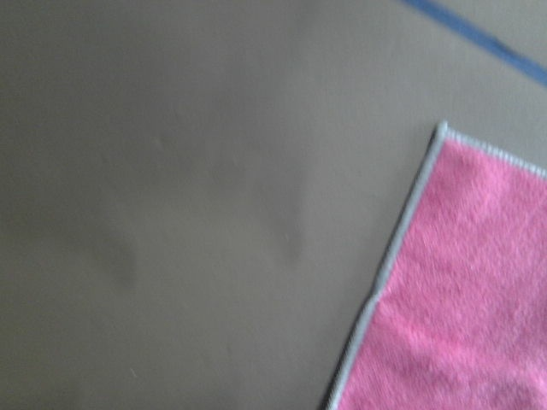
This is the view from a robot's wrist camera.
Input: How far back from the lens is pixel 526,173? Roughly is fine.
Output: Roughly 246 mm.
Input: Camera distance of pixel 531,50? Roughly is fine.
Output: It's roughly 242 mm from the lens.
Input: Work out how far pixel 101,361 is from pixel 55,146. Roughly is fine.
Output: Around 113 mm.
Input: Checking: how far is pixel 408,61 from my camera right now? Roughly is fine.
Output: That's 228 mm.
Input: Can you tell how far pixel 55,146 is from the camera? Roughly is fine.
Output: I'd say 197 mm.
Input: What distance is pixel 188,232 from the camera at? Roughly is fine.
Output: Estimated at 211 mm.
